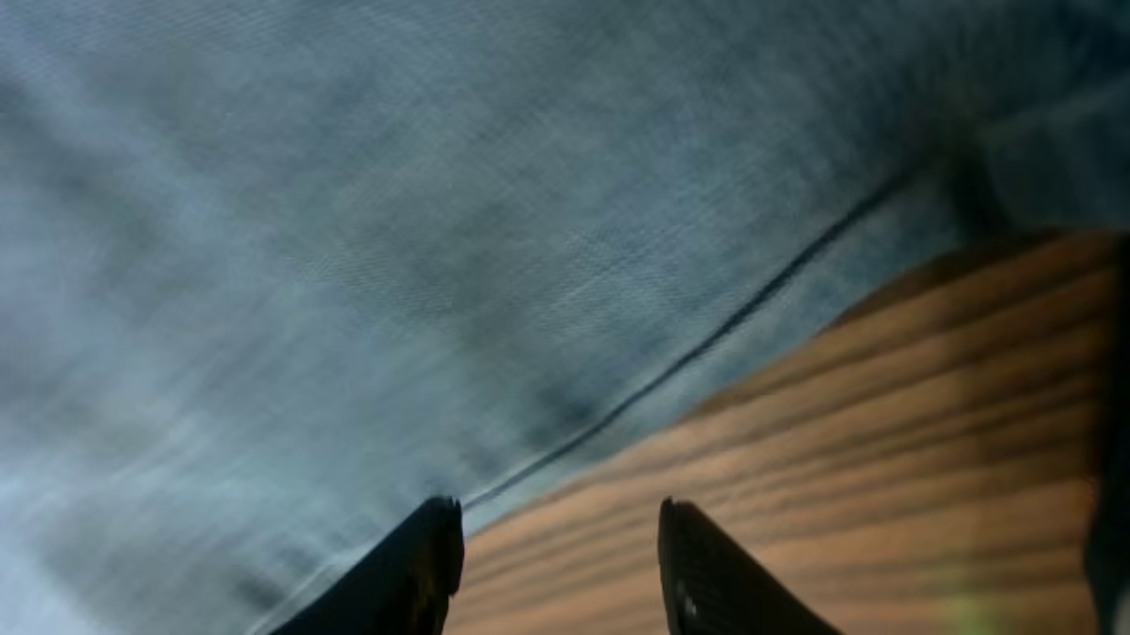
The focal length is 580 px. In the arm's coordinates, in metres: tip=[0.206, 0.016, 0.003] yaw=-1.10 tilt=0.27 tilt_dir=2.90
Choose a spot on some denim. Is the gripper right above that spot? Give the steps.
Denim: at (417, 231)
Where the gripper would land: (576, 444)
Offset right in the image ≈ -0.026 m
Offset up in the image ≈ 0.042 m
Image right, in the arm's axes = (cos(yaw), sin(yaw)) = (cos(-1.10), sin(-1.10)) = (0.454, -0.891)
Image up, in the arm's axes = (-sin(yaw), cos(yaw)) = (0.891, 0.454)
Move = offset right × image right + offset up × image up = -0.026 × (0.454, -0.891) + 0.042 × (0.891, 0.454) = (0.026, 0.042) m
Target = tip + move = (0.206, 0.016) + (0.026, 0.042) = (0.232, 0.058) m
Length of the move = √(0.026² + 0.042²) = 0.049 m
Lined up (within 0.02 m)? 0.049 ≥ 0.02, so no
